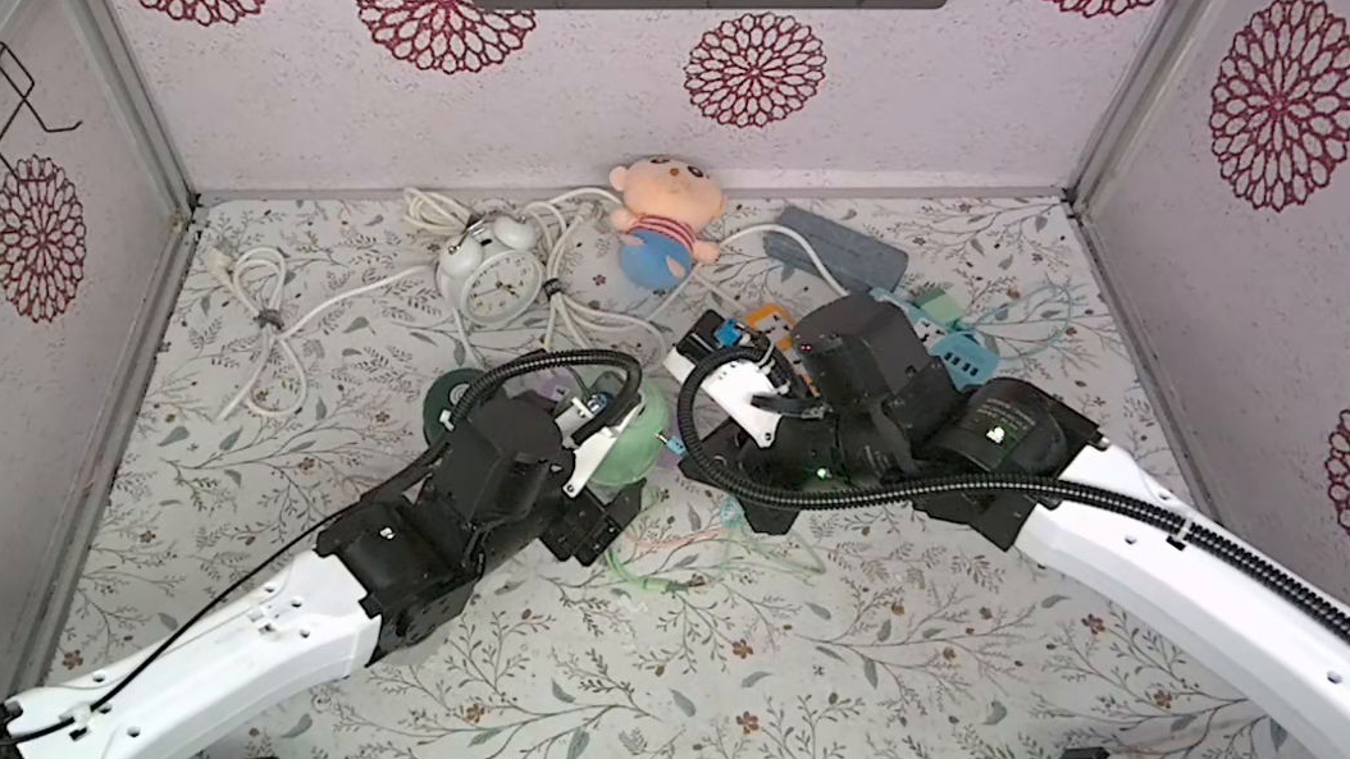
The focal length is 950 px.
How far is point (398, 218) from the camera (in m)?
1.20
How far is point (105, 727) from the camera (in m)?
0.44
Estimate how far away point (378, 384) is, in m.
1.06
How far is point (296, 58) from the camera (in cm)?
111.9
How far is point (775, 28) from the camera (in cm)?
110.4
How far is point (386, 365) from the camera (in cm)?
107.4
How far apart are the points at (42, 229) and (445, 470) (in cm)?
63.3
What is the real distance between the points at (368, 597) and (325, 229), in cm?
74.4
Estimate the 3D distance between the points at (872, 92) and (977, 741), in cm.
72.3
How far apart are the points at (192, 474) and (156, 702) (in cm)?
55.9
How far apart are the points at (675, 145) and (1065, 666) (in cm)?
72.1
